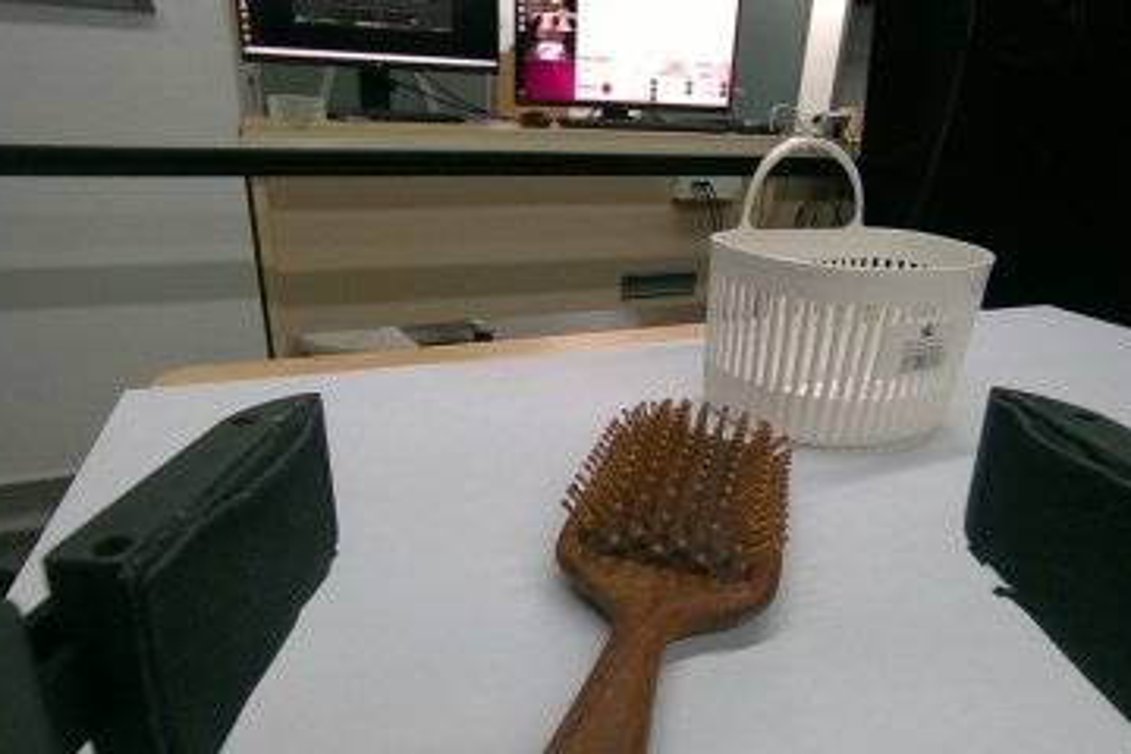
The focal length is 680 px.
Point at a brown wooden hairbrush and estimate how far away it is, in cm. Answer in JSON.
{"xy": [667, 548], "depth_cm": 24.4}
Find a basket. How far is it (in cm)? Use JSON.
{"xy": [843, 306], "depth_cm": 33.3}
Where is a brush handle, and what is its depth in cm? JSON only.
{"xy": [607, 721], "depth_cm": 18.2}
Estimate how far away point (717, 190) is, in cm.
161.6
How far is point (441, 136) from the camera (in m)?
1.340
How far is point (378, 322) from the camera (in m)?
1.487
